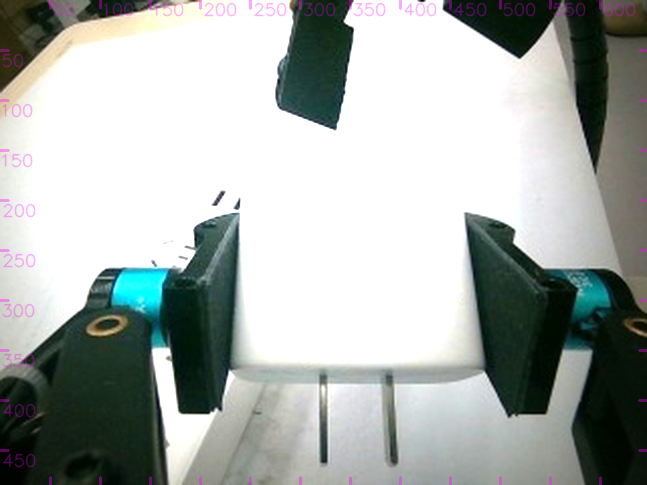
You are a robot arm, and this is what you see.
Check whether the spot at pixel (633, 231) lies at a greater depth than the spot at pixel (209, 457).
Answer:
yes
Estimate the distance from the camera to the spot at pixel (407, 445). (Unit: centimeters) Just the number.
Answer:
17.3
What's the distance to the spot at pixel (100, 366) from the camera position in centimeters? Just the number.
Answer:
6.0
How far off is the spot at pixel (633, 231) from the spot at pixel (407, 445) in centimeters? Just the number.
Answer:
96.1
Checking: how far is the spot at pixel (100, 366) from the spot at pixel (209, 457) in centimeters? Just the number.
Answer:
12.4
